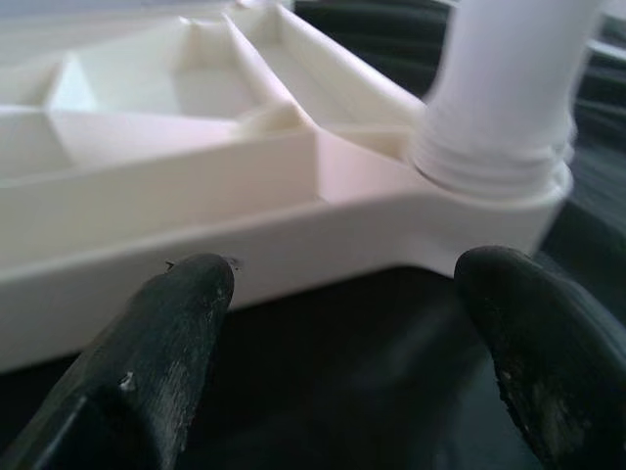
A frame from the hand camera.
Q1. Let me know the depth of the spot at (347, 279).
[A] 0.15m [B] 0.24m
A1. A

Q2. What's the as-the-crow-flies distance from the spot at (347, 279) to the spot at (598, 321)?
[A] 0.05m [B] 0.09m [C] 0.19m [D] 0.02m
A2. B

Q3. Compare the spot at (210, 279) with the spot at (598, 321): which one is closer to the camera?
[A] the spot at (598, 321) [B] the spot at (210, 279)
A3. A

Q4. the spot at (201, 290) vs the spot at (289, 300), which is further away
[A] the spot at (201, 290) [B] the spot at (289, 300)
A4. B

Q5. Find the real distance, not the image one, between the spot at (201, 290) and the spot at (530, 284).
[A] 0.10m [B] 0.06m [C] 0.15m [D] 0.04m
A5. B

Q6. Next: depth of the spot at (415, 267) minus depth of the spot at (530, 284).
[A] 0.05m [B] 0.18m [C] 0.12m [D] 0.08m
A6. D

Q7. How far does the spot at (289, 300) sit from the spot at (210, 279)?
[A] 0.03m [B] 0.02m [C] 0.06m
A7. C

